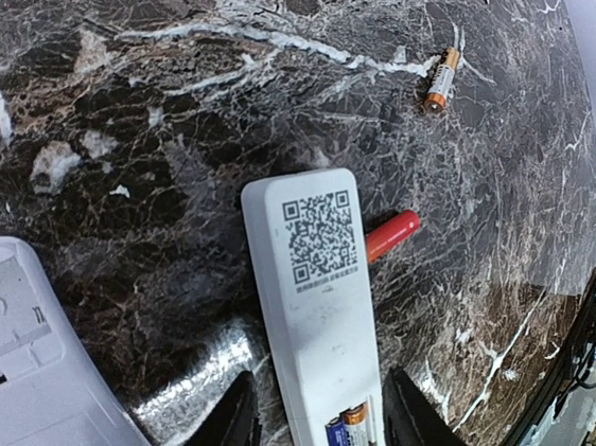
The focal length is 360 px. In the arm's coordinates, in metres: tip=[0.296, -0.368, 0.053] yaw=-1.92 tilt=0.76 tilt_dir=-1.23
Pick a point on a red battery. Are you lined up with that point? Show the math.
Red battery: at (401, 226)
Going straight down, the gripper lands at: (286, 364)
Error right in the image ~ 0.064 m
Error up in the image ~ 0.041 m
Image right, in the arm's axes = (cos(yaw), sin(yaw)) = (cos(-1.92), sin(-1.92)) = (-0.342, -0.940)
Image up, in the arm's axes = (-sin(yaw), cos(yaw)) = (0.940, -0.342)
Move = error right * image right + error up * image up = 0.064 * (-0.342, -0.940) + 0.041 * (0.940, -0.342) = (0.017, -0.074) m
Target = tip + move = (0.296, -0.368) + (0.017, -0.074) = (0.313, -0.442) m
Length of the move = sqrt(0.017**2 + (-0.074)**2) = 0.076 m
Lined up (within 0.02 m)? 0.076 >= 0.02, so no
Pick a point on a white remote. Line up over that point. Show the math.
White remote: at (48, 397)
Going straight down, the gripper lands at: (286, 364)
Error right in the image ~ -0.073 m
Error up in the image ~ 0.001 m
Image right, in the arm's axes = (cos(yaw), sin(yaw)) = (cos(-1.92), sin(-1.92)) = (-0.342, -0.940)
Image up, in the arm's axes = (-sin(yaw), cos(yaw)) = (0.940, -0.342)
Move = error right * image right + error up * image up = -0.073 * (-0.342, -0.940) + 0.001 * (0.940, -0.342) = (0.026, 0.068) m
Target = tip + move = (0.296, -0.368) + (0.026, 0.068) = (0.322, -0.300) m
Length of the move = sqrt(0.026**2 + 0.068**2) = 0.073 m
Lined up before moving (within 0.02 m)? 0.073 >= 0.02, so no
